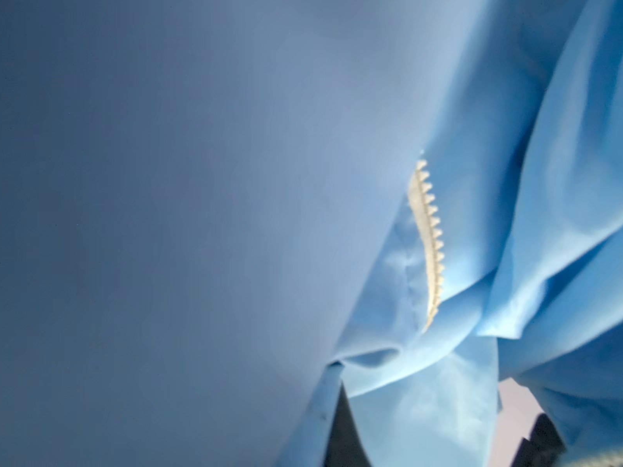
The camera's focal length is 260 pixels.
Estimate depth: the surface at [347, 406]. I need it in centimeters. 7.2 centimeters
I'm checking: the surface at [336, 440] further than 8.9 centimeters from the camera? no
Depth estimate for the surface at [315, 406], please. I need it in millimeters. 77 millimeters
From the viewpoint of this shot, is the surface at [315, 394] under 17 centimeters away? yes
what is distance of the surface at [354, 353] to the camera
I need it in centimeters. 9.6 centimeters
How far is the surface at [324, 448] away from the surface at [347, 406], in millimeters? 12 millimeters
